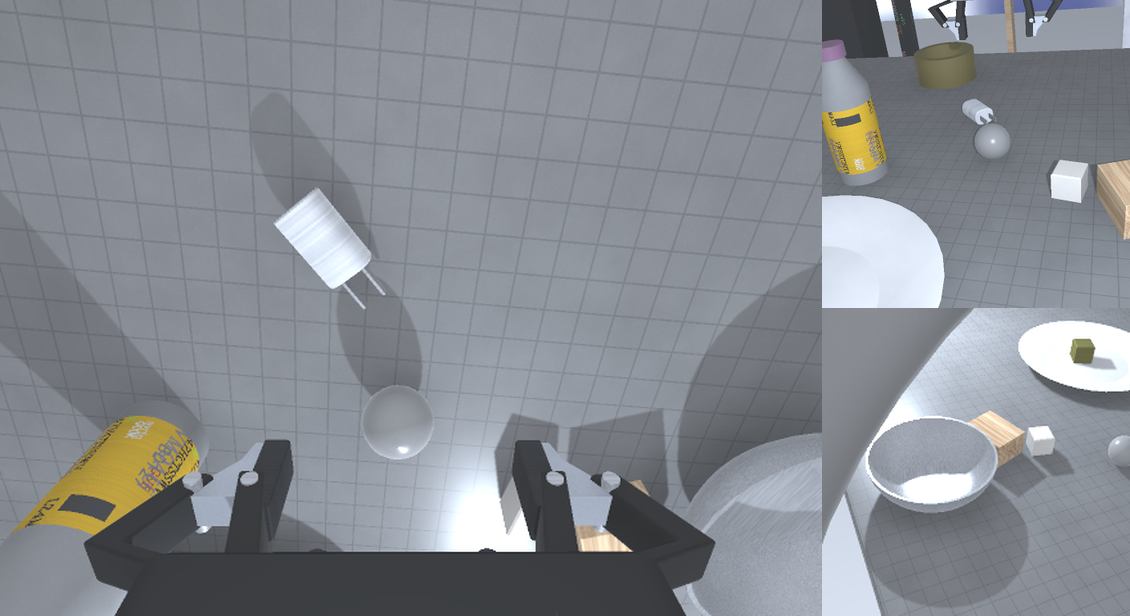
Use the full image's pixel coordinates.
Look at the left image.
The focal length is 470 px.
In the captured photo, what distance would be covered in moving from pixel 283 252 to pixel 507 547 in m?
0.254

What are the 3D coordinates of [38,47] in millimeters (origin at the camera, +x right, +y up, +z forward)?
(-161, 113, 204)

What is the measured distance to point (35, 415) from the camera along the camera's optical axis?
0.286 meters

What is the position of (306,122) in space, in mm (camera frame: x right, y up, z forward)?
(-48, 85, 216)

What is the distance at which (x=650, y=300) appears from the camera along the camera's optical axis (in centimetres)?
25.2

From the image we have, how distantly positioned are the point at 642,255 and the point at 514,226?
0.068 meters

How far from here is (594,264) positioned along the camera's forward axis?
24.3 centimetres

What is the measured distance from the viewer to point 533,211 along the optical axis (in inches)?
9.14

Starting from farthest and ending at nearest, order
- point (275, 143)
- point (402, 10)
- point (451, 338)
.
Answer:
point (451, 338) → point (275, 143) → point (402, 10)

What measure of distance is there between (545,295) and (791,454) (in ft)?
0.494

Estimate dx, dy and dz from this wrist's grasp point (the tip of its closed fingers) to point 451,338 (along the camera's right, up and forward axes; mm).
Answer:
(25, 29, 117)

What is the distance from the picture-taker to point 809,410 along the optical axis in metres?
0.280

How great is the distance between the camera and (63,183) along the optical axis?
0.748 feet

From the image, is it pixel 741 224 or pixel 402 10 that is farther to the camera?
pixel 741 224

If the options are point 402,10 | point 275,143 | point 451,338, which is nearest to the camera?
point 402,10

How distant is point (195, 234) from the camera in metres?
0.238

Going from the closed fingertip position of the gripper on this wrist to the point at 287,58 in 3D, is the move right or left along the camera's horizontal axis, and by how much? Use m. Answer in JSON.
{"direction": "left", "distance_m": 0.052}

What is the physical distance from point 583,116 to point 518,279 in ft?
0.270

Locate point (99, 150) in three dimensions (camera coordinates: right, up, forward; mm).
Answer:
(-146, 75, 222)

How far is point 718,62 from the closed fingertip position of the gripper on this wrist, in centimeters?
21.3

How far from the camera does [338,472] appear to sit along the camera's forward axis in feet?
0.996

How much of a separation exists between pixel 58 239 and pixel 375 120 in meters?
0.173

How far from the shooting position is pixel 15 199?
232 millimetres

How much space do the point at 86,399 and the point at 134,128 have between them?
0.165 meters

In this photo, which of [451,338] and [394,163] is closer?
[394,163]
